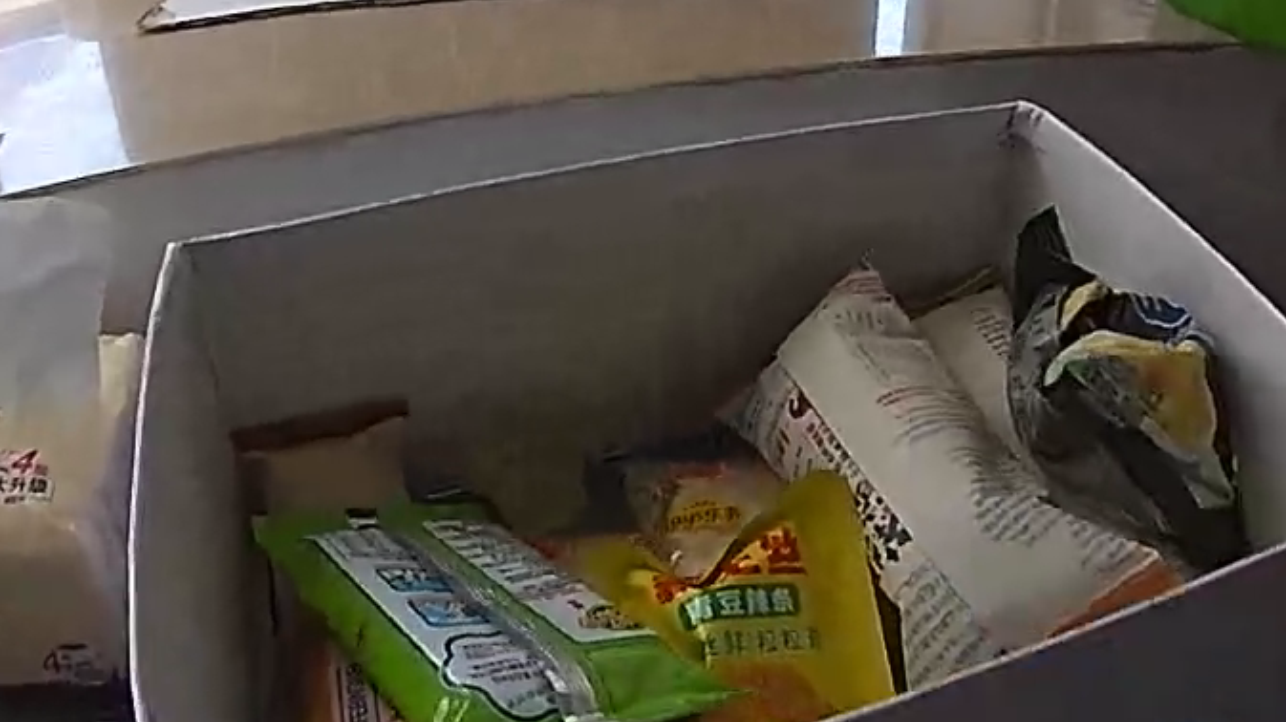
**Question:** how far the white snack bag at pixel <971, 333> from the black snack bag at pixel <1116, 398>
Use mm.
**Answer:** approx. 113 mm

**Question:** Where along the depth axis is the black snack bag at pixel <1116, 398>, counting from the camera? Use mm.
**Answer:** approx. 278 mm

